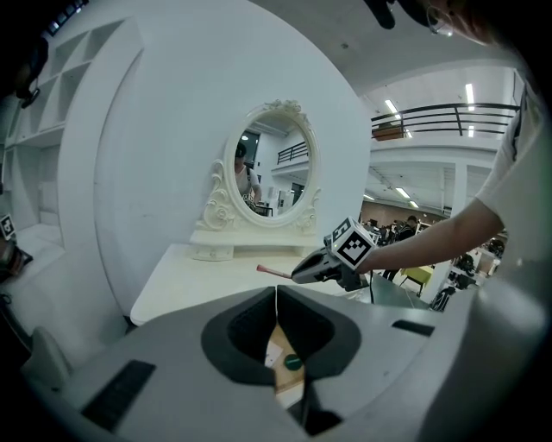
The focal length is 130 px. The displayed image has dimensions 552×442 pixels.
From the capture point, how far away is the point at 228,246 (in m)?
0.529

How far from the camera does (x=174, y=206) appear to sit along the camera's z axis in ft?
1.762

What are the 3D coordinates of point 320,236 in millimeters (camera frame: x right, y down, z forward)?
(329, 113, 897)

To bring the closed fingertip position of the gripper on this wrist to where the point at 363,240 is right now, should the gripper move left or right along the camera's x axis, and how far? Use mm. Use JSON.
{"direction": "right", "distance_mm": 162}

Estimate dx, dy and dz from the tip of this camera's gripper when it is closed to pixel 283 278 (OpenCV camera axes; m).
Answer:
(0.028, 0.177, 0.389)

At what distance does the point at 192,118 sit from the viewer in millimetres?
465

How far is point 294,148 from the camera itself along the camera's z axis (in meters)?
0.707

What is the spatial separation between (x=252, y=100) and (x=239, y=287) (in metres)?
0.858

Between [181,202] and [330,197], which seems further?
[330,197]

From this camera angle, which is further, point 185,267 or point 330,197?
point 330,197

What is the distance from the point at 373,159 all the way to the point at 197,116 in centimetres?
370.5

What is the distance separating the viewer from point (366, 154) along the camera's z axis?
984mm

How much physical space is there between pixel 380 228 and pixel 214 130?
585.4 centimetres

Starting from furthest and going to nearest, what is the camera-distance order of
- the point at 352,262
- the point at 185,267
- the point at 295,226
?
the point at 295,226
the point at 185,267
the point at 352,262

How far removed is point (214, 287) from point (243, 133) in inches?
26.71

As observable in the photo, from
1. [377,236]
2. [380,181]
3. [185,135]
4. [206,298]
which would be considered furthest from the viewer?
[377,236]

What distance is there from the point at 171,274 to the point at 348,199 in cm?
118.9

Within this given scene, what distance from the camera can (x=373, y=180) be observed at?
361.9cm

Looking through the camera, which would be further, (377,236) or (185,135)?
(377,236)

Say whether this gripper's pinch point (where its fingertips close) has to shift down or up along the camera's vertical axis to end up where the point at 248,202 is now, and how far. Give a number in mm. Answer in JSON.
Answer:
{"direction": "up", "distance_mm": 151}

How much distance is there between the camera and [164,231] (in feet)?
1.761

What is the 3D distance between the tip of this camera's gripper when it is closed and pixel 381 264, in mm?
277

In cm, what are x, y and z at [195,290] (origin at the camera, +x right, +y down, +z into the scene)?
(-24.0, 21.1, 33.3)

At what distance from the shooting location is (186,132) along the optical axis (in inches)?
18.70

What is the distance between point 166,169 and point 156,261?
47.5 cm

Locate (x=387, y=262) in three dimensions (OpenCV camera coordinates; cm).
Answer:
(25.9, 9.3, 23.5)

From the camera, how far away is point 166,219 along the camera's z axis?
0.533 metres
